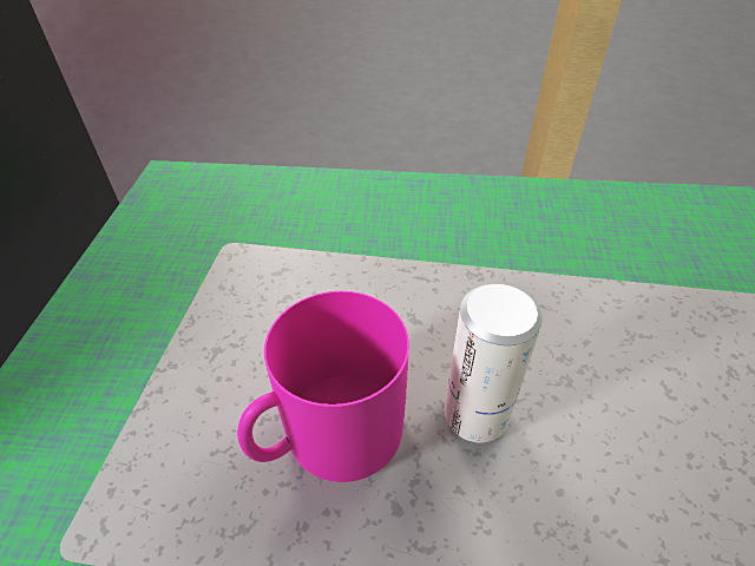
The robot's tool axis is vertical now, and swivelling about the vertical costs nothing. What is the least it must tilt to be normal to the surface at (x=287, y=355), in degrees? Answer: roughly 90 degrees
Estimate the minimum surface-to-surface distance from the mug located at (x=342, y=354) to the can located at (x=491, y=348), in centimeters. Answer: roughly 3.3 centimetres
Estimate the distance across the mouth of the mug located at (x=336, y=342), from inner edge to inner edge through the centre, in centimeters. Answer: roughly 9.5 centimetres
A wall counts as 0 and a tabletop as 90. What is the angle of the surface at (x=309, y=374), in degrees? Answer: roughly 1 degree
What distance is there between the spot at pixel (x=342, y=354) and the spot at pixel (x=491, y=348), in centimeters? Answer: roughly 14.9 centimetres
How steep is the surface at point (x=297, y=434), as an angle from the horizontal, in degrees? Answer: roughly 89 degrees
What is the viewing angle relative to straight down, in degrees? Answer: roughly 45 degrees
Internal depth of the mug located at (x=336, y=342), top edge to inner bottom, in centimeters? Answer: roughly 10.5 centimetres
